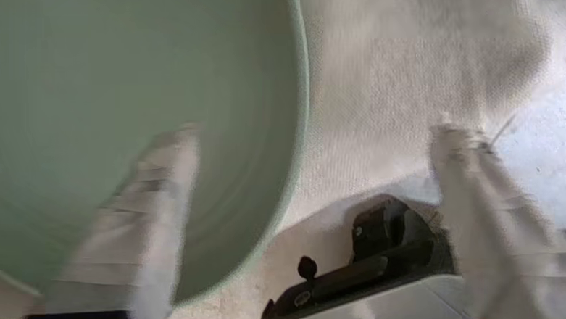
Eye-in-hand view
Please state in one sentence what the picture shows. The picture shows a close view of a round green dish on a pale cloth, with two light-coloured gripper fingers and a dark object near the bottom edge.
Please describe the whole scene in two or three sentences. A smooth, muted green dish with a raised rim lies on a light, fabric-like surface. Two pale, wrapped-looking gripper fingers extend into view, one over the dish and the other on the right. A black and light grey object with small knob-like parts is visible at the bottom, and parts of the image are blurred.
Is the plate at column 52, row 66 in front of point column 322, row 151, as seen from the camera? No.
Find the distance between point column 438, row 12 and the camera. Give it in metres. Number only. 0.117
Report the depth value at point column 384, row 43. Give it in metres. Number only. 0.123
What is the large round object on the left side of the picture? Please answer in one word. Dish
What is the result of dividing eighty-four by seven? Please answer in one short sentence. Eighty-four divided by seven is twelve.
